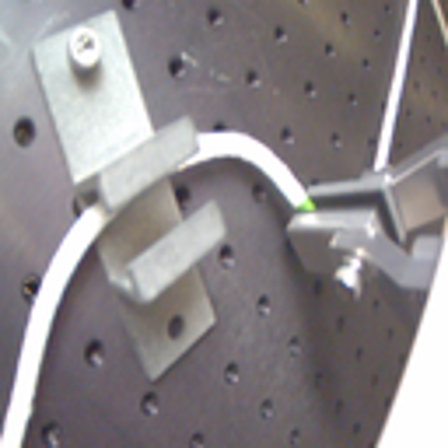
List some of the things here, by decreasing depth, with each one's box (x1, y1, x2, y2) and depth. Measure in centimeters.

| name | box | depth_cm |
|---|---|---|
| metal bracket | [35, 14, 224, 378] | 10.6 |
| silver screw | [70, 28, 102, 74] | 9.8 |

